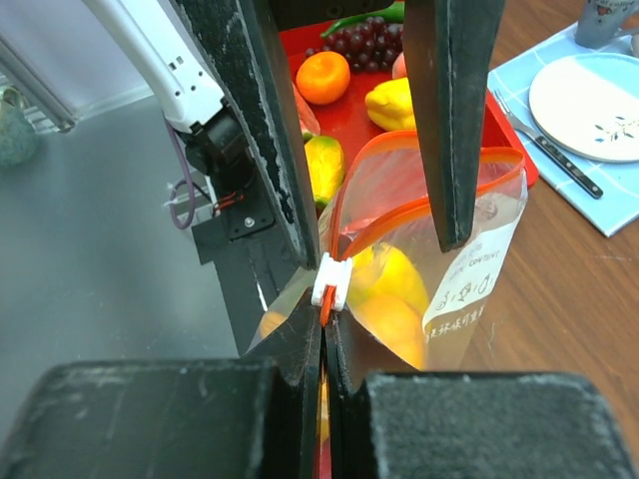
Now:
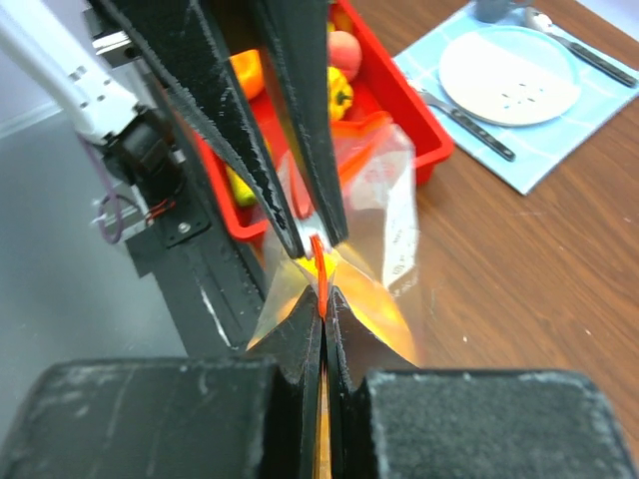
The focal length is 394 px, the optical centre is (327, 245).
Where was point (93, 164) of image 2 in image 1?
[172, 149]
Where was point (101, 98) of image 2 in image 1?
[193, 88]
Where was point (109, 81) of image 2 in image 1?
[202, 73]
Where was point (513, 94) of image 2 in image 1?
[608, 126]
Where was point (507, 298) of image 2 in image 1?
[575, 345]
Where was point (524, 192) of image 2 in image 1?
[608, 233]
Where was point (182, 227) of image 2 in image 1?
[247, 221]
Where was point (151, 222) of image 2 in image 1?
[218, 212]
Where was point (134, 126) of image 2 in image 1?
[219, 117]
